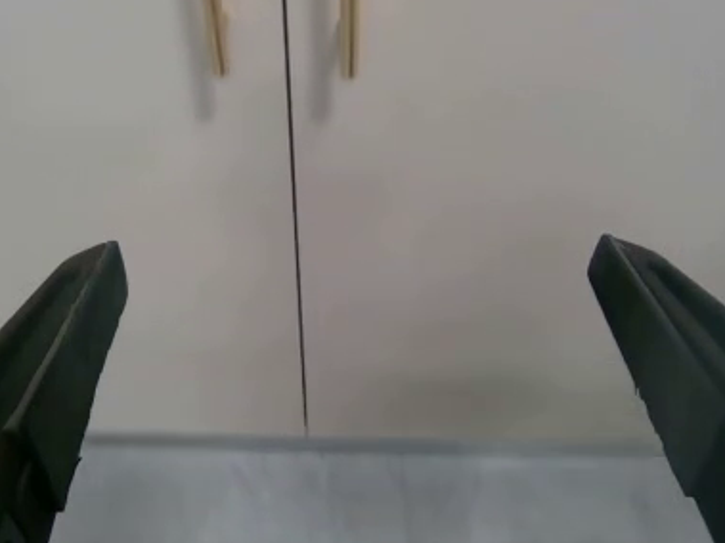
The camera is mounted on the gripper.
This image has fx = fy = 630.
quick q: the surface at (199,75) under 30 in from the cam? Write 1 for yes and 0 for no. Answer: 1
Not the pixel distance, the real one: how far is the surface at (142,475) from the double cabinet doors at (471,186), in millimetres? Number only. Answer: 606
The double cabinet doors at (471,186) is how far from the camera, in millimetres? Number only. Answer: 472
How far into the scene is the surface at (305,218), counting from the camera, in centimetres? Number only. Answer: 48.6
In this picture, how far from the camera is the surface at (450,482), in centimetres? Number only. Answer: 83.0
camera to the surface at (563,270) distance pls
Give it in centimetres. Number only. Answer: 53.8
